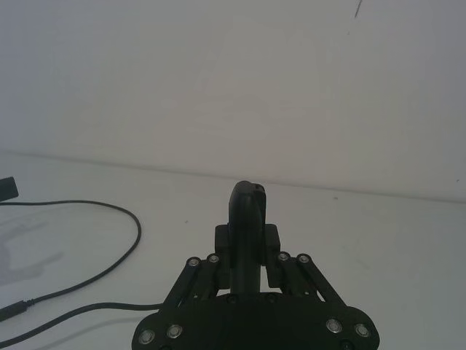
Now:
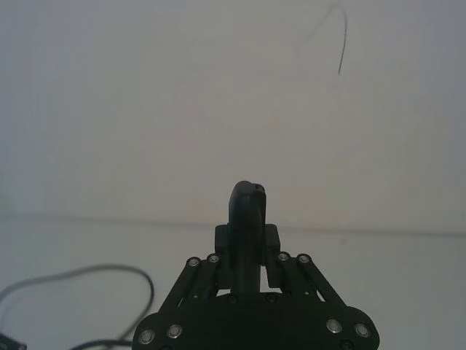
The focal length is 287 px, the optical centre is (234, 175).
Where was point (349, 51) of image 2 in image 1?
[361, 17]
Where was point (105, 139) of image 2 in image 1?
[97, 98]
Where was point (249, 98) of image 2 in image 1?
[251, 63]
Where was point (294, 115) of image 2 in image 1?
[297, 84]
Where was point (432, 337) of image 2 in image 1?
[421, 308]
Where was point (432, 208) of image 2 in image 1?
[428, 188]
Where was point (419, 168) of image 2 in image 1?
[419, 146]
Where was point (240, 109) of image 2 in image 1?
[242, 74]
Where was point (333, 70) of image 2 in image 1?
[342, 37]
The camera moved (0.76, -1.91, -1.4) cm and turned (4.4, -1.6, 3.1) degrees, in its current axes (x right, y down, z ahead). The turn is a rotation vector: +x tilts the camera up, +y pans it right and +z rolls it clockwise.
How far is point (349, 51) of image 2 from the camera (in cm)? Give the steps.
Same point in image 1: (361, 17)
Lens distortion: small
Corrected for the turn = (361, 17) rotated by (-4.4, 1.6, -3.1) degrees = (358, 36)
Shift in y = 36 − 51 = -15 px
Pixels from centre = 36 − 175 = -139 px
Depth = (focal length × move down − pixels from centre × move ahead) ÷ shift = (287 × (-1.91) − (-139) × (-1.4)) ÷ (-15) = (-548.17 − 194.6) ÷ (-15) = -742.77 ÷ (-15) = 49.5 cm
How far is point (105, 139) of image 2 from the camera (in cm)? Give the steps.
Same point in image 1: (97, 98)
Lens distortion: small
Corrected for the turn = (97, 98) rotated by (-4.4, 1.6, -3.1) degrees = (106, 129)
Shift in y = 129 − 139 = -10 px
Pixels from centre = 129 − 175 = -46 px
Depth = (focal length × move down − pixels from centre × move ahead) ÷ shift = (287 × (-1.91) − (-46) × (-1.4)) ÷ (-10) = (-548.17 − 64.4) ÷ (-10) = -612.57 ÷ (-10) = 61.3 cm
